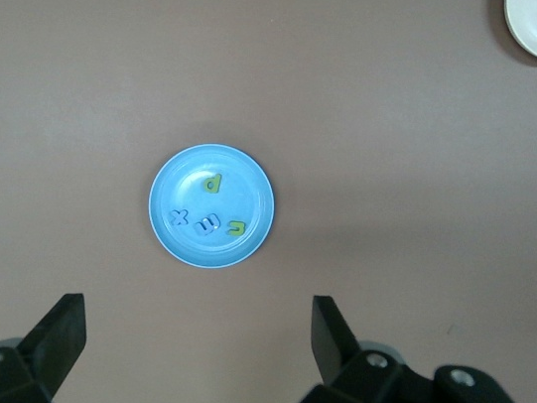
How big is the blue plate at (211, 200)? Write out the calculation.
Physical size ≈ 19.9 cm
Opposite edges: (149, 205), (273, 205)
Size in the image = 273 − 149 = 124 px
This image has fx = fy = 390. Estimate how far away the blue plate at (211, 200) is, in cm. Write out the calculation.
Distance from the camera = focal length × physical size / size in the image = 390 × 19.9 / 124 = 62.6 cm
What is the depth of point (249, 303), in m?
0.646
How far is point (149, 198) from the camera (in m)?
0.636
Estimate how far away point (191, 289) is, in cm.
64.4
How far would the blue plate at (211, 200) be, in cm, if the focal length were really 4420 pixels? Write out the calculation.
Distance from the camera = focal length × physical size / size in the image = 4420 × 19.9 / 124 = 709.3 cm
